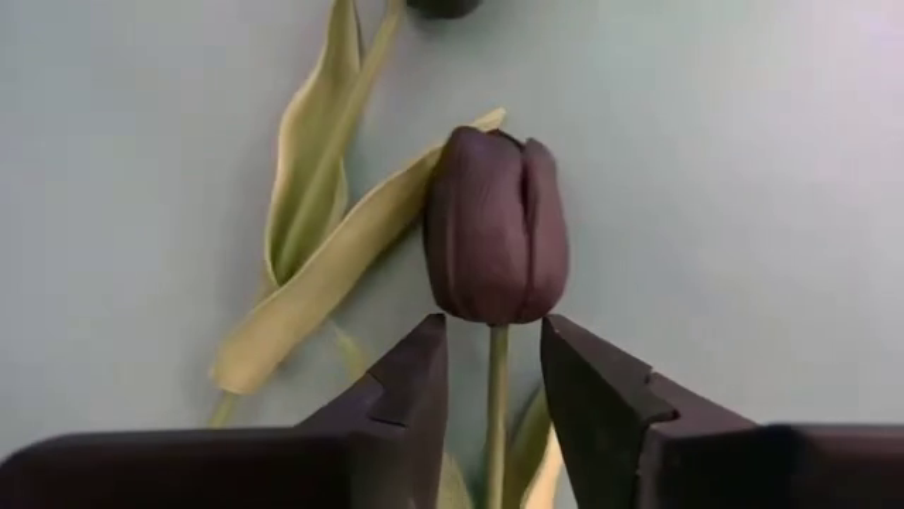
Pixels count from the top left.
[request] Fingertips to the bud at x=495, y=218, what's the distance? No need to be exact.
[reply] 1 inch
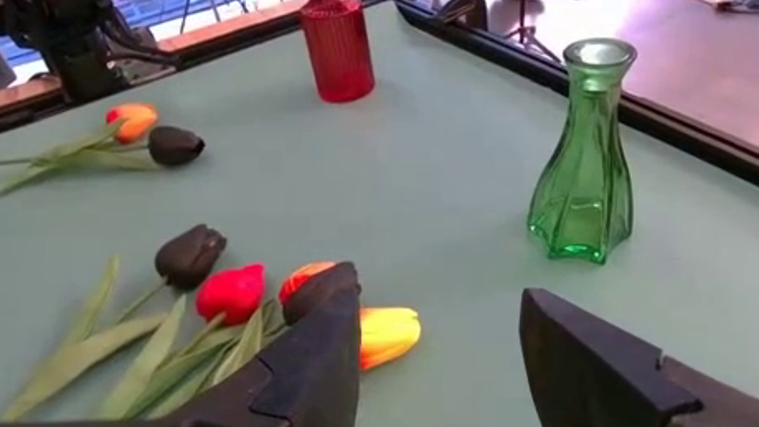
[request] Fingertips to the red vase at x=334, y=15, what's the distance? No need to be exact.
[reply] 17 inches
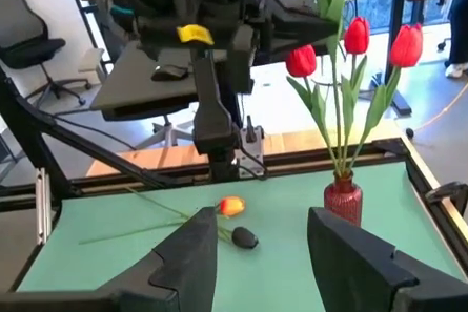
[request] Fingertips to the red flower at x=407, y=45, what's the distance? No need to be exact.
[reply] 14 inches
